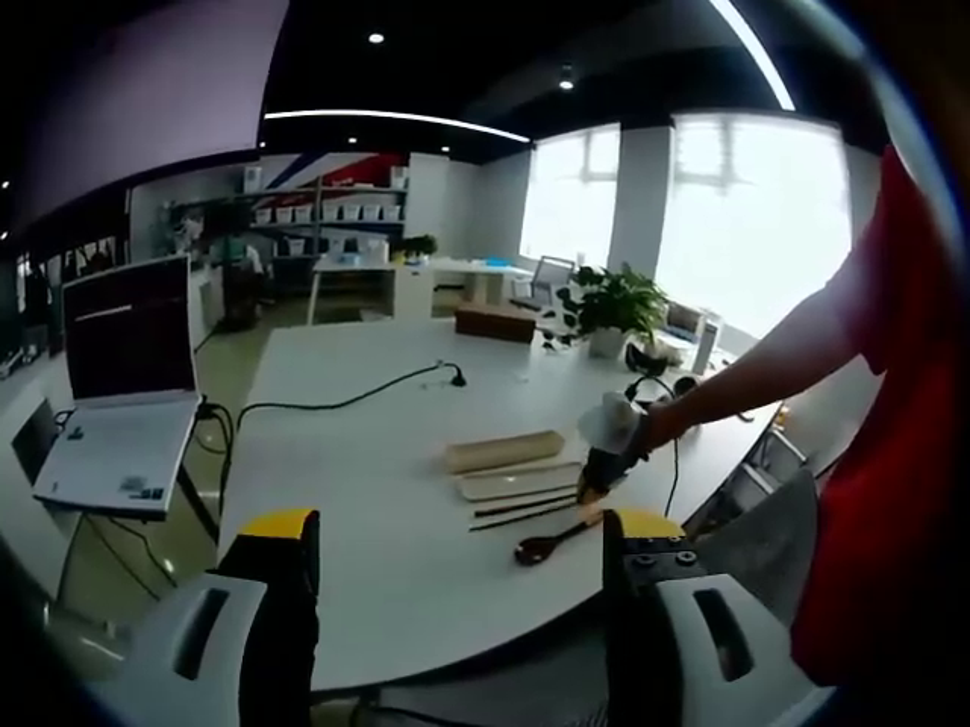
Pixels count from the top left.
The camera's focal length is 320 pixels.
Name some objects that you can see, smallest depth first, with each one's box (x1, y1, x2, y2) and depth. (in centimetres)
1. dark wooden spoon: [514, 512, 602, 566]; 37.6 cm
2. green potted plant: [556, 264, 667, 357]; 109.9 cm
3. brown wooden box: [455, 304, 537, 344]; 119.5 cm
4. office chair: [509, 256, 574, 312]; 319.8 cm
5. green potted plant: [391, 235, 438, 259]; 351.7 cm
6. white storage bin: [343, 204, 361, 221]; 488.2 cm
7. white storage bin: [383, 204, 402, 221]; 517.6 cm

